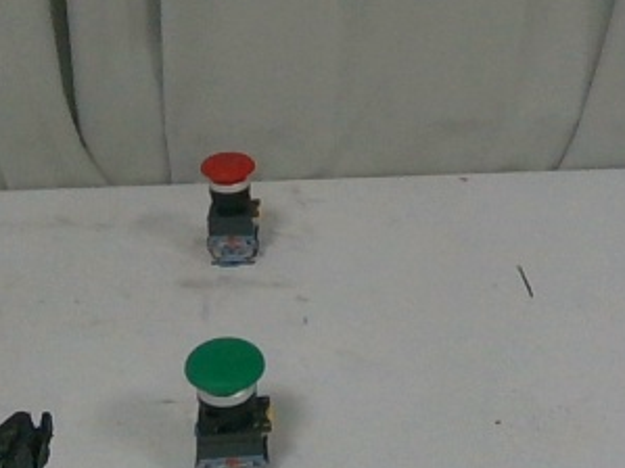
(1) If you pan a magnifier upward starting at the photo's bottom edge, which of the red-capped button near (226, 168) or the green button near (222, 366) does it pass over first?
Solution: The green button
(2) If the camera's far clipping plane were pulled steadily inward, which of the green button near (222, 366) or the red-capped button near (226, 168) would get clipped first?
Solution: The red-capped button
